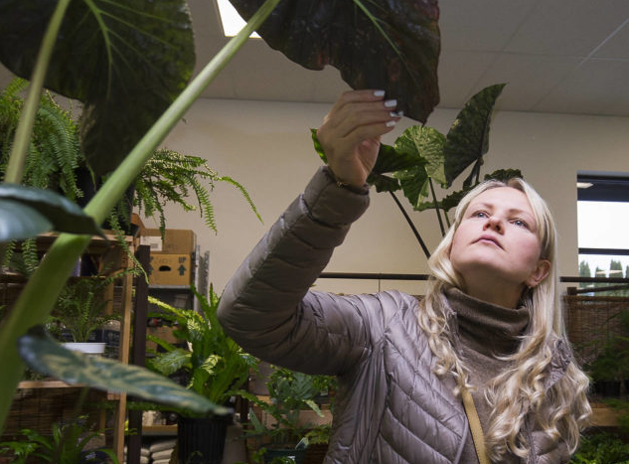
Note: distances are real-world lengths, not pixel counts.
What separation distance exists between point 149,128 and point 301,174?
5.25m

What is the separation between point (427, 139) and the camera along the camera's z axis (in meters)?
3.40

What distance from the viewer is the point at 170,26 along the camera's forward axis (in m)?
0.45

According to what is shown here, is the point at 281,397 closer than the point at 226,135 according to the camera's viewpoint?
Yes

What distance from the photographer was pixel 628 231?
6.23 m

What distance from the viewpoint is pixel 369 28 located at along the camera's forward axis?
556 millimetres

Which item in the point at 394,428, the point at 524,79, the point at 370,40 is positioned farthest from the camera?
the point at 524,79

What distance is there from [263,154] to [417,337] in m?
4.45

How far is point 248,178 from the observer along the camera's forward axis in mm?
5657

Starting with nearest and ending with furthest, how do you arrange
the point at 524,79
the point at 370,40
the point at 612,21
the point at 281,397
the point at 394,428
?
the point at 370,40
the point at 394,428
the point at 281,397
the point at 612,21
the point at 524,79

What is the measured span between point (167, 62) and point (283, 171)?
207 inches

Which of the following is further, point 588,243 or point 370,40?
point 588,243

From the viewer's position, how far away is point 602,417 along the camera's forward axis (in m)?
3.52

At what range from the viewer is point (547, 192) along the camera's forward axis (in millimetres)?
5937

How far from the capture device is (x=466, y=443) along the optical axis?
49.2 inches

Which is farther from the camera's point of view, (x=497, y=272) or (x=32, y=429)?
(x=32, y=429)

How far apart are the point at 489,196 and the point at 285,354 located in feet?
2.00

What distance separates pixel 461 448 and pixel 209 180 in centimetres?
431

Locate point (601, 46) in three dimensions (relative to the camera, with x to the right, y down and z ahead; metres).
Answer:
(1.87, -1.22, 4.66)

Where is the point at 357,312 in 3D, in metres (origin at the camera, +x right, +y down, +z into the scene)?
(0.08, 0.16, 1.38)

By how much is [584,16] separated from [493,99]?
1.73m

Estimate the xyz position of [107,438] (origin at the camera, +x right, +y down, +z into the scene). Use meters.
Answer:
(-0.73, 0.73, 2.43)

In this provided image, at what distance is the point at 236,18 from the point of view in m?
3.89
